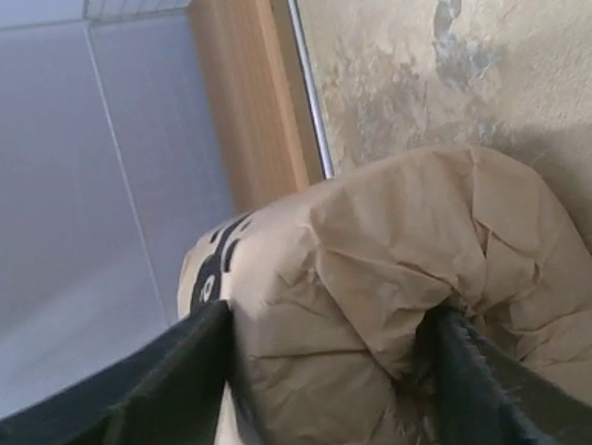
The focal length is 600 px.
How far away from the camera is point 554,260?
13.4 cm

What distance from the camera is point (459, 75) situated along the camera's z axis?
0.599ft

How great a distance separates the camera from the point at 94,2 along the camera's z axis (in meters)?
0.397

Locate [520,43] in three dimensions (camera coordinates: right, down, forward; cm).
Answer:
(6.0, -4.8, 15.4)

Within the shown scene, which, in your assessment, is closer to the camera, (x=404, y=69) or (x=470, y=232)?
(x=470, y=232)

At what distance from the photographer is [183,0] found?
42.5 centimetres

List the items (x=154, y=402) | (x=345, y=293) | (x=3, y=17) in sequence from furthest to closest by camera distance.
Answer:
(x=3, y=17) → (x=345, y=293) → (x=154, y=402)

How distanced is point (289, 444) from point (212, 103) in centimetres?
35.6

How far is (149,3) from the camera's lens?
1.398 ft

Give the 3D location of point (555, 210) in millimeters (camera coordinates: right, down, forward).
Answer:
(63, -3, 140)

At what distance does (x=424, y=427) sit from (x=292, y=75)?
218 mm

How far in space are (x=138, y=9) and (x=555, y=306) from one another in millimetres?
389

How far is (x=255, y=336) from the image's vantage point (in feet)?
0.405

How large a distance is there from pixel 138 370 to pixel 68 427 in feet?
0.079

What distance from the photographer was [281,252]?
4.96 inches

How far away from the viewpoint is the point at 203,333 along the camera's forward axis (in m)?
0.121

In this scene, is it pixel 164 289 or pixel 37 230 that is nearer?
pixel 37 230

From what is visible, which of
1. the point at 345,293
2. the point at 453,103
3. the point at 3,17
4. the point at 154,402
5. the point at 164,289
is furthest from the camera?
the point at 164,289

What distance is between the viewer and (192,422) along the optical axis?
0.297 feet

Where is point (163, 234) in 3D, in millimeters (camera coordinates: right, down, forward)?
(-105, 9, 497)

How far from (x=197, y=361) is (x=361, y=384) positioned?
0.116 ft

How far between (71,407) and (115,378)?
0.012 meters

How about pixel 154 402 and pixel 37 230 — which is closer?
pixel 154 402
